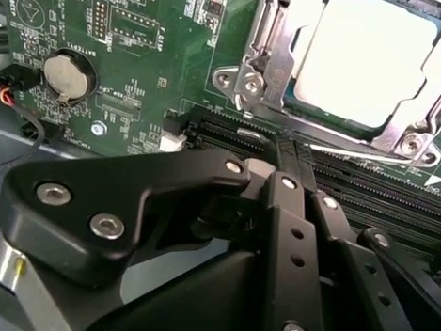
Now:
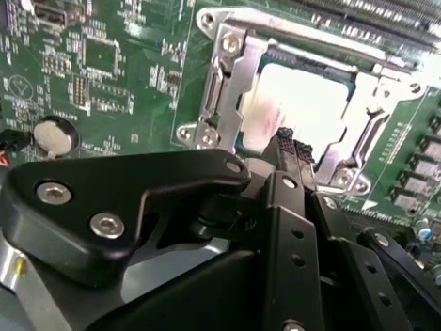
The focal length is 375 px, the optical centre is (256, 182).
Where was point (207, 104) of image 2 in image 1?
[255, 41]
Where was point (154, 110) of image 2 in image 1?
[188, 47]
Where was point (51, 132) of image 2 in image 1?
[64, 69]
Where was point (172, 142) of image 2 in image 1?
[206, 90]
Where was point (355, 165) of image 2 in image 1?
[428, 130]
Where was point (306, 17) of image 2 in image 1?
out of view
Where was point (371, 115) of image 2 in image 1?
out of view
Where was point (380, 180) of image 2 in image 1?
out of view
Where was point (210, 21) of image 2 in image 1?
out of view
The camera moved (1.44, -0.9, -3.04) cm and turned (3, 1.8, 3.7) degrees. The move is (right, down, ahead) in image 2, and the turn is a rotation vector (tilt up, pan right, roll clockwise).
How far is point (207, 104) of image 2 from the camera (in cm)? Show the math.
In image 1: (255, 41)
Lens distortion: small
Corrected for the turn = (255, 41) rotated by (-3, -1.8, -3.7) degrees = (235, 64)
Disparity in y = 64 − 104 = -40 px
Pixels from centre = 64 − 182 = -118 px
Depth = (focal length × move down − pixels from centre × move ahead) / disparity = (375 × (-0.9) − (-118) × (-3.04)) / (-40) = (-337.5 − 358.72) / (-40) = -696.22 / (-40) = 17.4 cm
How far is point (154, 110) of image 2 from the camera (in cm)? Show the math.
In image 1: (188, 47)
Lens distortion: small
Corrected for the turn = (188, 47) rotated by (-3, -1.8, -3.7) degrees = (169, 73)
Disparity in y = 73 − 110 = -37 px
Pixels from centre = 73 − 182 = -109 px
Depth = (focal length × move down − pixels from centre × move ahead) / disparity = (375 × (-0.9) − (-109) × (-3.04)) / (-37) = (-337.5 − 331.36) / (-37) = -668.86 / (-37) = 18.1 cm
